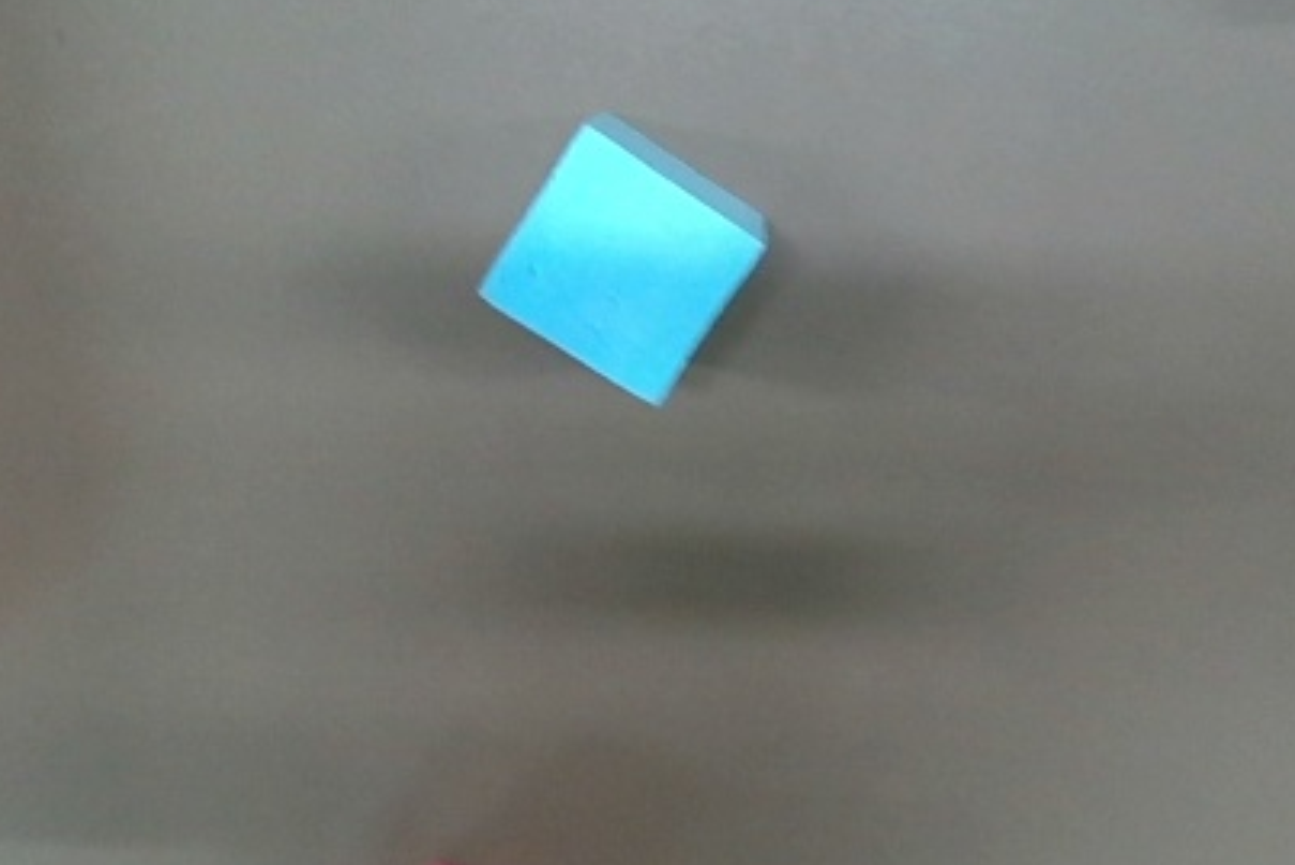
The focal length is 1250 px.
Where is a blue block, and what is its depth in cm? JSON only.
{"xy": [631, 252], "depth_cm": 35.8}
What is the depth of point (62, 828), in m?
0.489
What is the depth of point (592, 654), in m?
0.466
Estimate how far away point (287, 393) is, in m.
0.433
